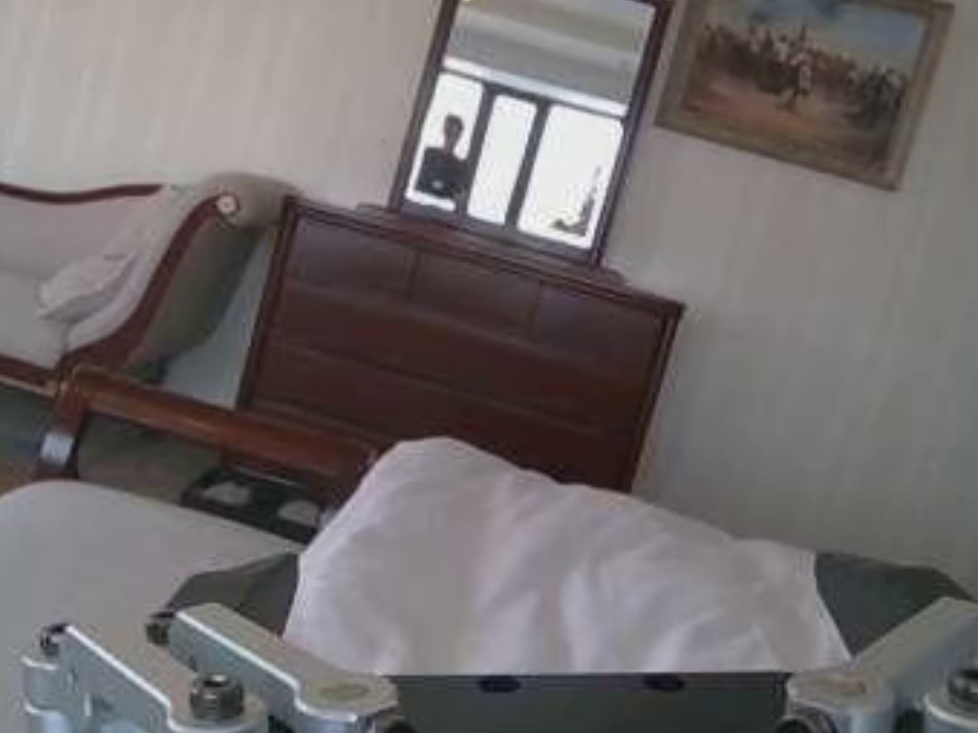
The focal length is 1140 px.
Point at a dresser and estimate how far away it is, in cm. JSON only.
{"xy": [399, 327], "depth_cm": 322.5}
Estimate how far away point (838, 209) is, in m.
3.662
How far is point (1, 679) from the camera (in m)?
1.047
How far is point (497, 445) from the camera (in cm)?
323.9
